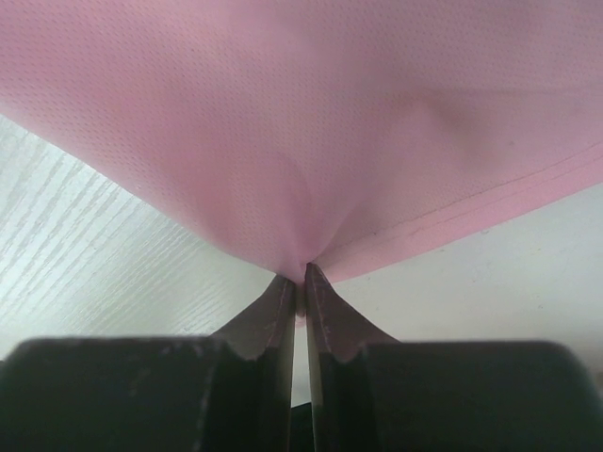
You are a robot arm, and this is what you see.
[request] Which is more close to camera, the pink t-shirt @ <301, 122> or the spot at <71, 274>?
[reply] The pink t-shirt @ <301, 122>
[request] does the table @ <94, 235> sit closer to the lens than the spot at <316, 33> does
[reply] No
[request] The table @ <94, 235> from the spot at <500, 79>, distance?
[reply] 0.152 metres
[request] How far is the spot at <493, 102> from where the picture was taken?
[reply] 0.109 metres
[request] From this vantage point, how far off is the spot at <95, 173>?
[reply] 0.124 metres
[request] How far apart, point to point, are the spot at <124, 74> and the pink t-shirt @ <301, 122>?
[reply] 0.051 metres
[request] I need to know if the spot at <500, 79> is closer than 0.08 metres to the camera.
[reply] No
